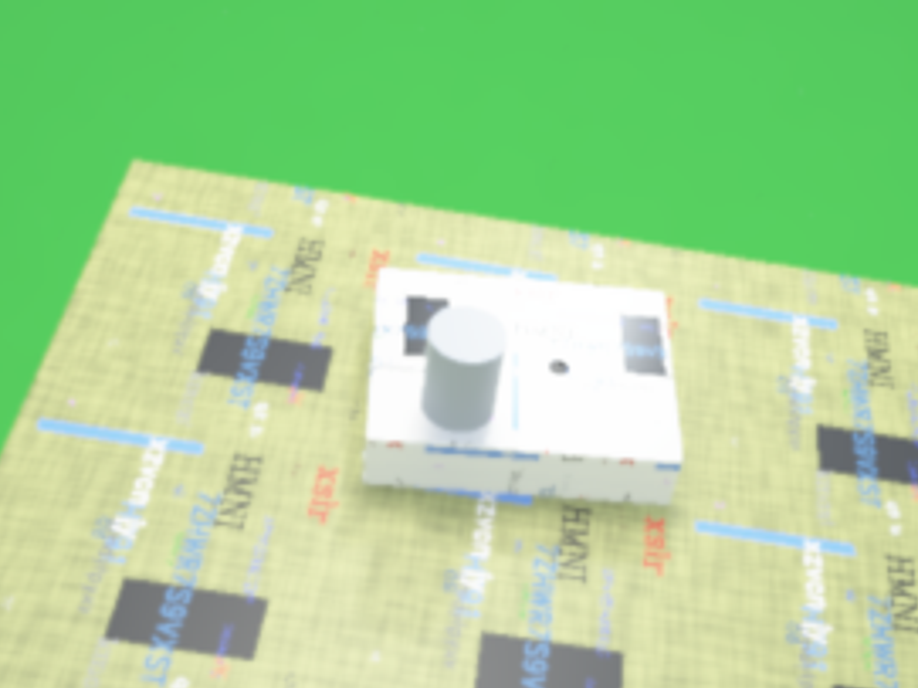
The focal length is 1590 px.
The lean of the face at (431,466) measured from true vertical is 0°.
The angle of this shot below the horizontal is 45°.
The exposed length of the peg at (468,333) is 48 millimetres.
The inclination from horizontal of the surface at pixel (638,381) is 0°.
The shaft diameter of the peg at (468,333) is 37 millimetres.
